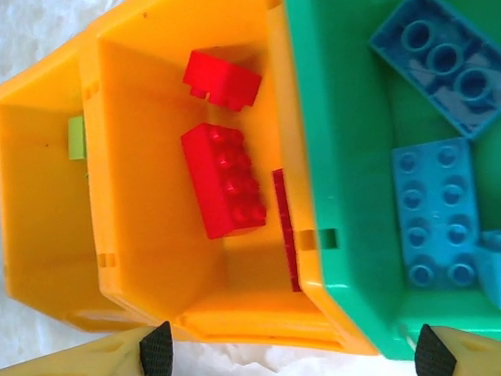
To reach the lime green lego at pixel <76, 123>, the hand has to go left.
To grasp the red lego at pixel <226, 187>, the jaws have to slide left.
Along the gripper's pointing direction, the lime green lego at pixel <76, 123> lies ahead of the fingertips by 22 centimeters.
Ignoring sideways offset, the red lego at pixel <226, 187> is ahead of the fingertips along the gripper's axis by 13 centimeters.
